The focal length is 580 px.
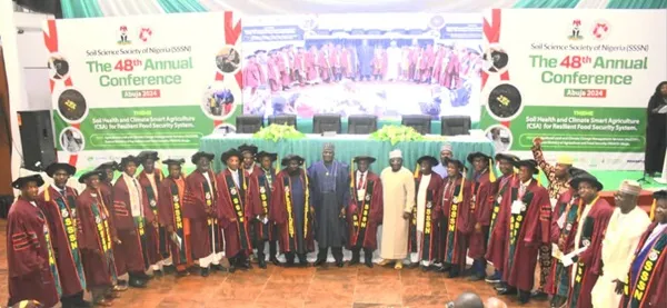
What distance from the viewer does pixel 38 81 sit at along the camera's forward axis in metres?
10.2

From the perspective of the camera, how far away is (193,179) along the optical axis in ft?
21.7

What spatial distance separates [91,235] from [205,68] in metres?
4.55

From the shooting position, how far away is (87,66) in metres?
9.84

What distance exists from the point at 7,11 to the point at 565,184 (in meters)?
8.88

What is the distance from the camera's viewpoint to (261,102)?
994 centimetres

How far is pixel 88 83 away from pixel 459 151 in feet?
21.3

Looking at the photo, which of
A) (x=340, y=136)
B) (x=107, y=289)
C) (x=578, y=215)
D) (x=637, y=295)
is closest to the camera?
(x=637, y=295)

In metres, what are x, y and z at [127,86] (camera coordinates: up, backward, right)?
(1.15, -9.87, -3.51)

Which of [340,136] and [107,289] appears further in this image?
[340,136]

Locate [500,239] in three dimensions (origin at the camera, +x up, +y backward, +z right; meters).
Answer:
(-0.89, -6.05, 1.75)

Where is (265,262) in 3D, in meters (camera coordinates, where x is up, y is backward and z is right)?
(-1.33, -7.07, -0.83)

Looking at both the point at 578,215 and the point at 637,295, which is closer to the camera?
the point at 637,295

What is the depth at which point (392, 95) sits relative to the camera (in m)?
9.84

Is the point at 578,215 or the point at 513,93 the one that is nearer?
the point at 578,215

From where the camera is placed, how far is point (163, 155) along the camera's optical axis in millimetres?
10109

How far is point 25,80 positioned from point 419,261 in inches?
291

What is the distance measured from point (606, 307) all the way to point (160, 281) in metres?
4.58

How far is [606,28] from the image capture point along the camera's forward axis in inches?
351

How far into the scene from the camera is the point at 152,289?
6.34m

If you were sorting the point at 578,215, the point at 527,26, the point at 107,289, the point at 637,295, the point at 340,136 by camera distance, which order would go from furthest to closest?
the point at 527,26 > the point at 340,136 > the point at 107,289 > the point at 578,215 > the point at 637,295

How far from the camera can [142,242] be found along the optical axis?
645 centimetres

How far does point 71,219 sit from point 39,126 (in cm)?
463
